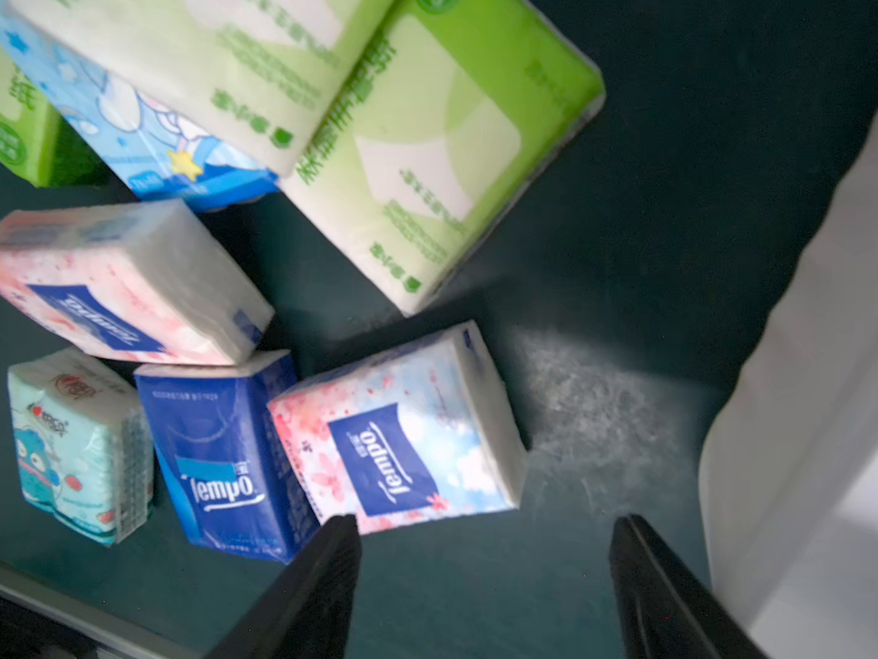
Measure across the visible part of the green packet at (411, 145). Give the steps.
Real size: about 7.0 cm
Opposite edges: (329, 239), (534, 8)
Apparent size = sqrt((534 - 329)^2 + (239 - 8)^2) = 309 px
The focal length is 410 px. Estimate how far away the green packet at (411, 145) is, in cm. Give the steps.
Distance = focal length * real size / apparent size = 410 * 7.0 / 309 = 9.3 cm
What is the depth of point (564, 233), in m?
0.13
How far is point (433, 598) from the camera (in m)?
0.18
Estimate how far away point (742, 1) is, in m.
0.10
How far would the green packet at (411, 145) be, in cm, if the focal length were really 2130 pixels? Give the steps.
Distance = focal length * real size / apparent size = 2130 * 7.0 / 309 = 48.3 cm
